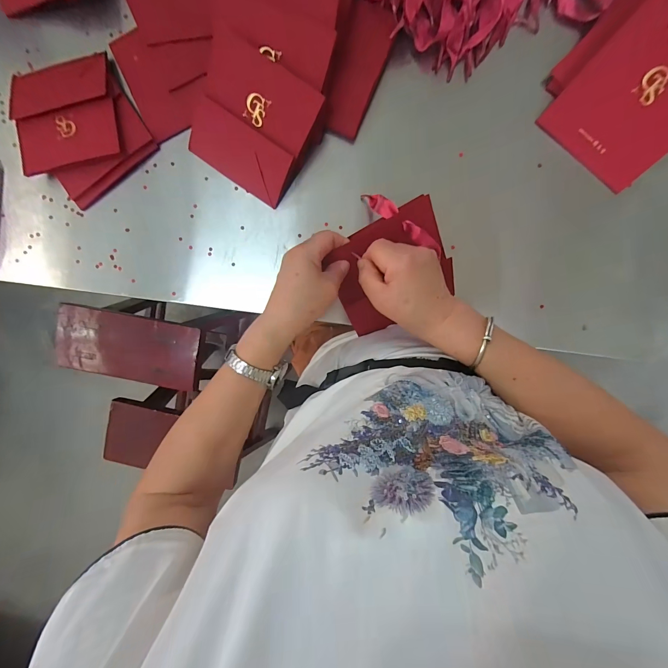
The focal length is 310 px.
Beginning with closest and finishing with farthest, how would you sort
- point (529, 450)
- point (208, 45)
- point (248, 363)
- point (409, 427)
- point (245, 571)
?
1. point (245, 571)
2. point (529, 450)
3. point (409, 427)
4. point (248, 363)
5. point (208, 45)

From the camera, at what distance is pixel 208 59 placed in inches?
14.64

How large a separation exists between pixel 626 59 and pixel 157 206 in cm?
59.3

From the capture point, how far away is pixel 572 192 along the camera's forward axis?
0.415 metres

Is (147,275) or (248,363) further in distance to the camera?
(147,275)

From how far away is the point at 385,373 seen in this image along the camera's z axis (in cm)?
29.3

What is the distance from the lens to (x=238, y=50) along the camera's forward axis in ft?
1.185

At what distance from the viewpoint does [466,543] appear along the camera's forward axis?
0.154 metres

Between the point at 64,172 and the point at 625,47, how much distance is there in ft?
2.286

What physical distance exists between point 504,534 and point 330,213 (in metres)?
0.389

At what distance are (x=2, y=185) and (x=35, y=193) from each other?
55 millimetres

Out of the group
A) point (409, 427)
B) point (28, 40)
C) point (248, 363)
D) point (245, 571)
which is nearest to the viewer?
point (245, 571)

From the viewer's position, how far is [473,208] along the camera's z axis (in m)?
0.470

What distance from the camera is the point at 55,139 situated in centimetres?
41.0

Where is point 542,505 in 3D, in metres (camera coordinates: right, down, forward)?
(0.108, 0.088, 0.160)

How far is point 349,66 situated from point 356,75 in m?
0.013

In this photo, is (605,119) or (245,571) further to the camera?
(605,119)

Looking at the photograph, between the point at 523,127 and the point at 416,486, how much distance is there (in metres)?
0.466

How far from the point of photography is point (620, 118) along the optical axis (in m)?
0.369

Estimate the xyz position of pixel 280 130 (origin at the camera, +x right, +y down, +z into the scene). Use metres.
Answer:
(-0.065, -0.248, 0.377)

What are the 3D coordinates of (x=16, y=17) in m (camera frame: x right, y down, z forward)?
(-0.424, -0.422, 0.413)

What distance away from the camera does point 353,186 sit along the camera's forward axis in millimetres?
434
